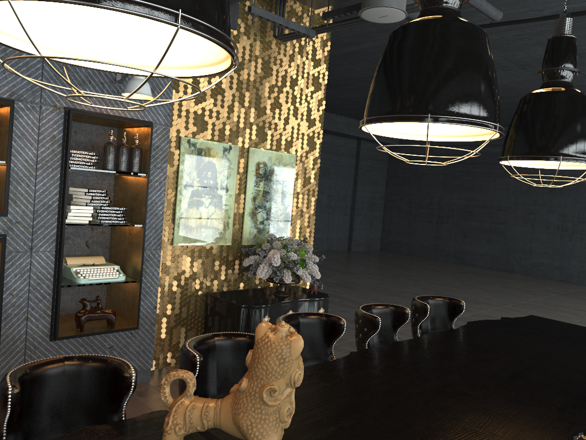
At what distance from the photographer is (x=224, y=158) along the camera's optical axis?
17.5 feet

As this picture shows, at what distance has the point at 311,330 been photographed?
127 inches

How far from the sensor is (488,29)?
7.05 metres

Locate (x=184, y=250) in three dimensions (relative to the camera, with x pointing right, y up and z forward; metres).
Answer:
(-1.09, -0.35, 5.12)

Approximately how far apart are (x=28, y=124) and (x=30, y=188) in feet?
1.57

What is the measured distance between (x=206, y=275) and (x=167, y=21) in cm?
451

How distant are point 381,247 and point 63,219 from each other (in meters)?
15.5

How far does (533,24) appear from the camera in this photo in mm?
6734

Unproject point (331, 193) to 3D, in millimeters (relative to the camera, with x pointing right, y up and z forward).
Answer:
(1276, 691, 16765)

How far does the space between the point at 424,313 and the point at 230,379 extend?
1.86 m

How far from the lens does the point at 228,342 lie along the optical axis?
262 cm

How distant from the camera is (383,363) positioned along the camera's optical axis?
2923mm

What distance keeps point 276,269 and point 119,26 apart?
158 inches

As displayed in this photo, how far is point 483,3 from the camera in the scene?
214 inches

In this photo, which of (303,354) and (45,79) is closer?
(303,354)

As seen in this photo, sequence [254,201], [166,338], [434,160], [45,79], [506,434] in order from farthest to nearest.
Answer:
[434,160] > [254,201] > [166,338] > [45,79] > [506,434]

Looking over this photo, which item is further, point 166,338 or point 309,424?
point 166,338

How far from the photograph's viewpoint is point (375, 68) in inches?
381

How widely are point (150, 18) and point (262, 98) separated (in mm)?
4748

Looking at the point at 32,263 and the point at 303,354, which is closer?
the point at 303,354

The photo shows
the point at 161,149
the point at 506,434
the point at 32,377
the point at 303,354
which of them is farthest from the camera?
the point at 161,149

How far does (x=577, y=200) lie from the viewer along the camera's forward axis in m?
13.9

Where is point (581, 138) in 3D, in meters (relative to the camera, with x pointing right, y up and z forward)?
(1.70, 0.45, 2.99)
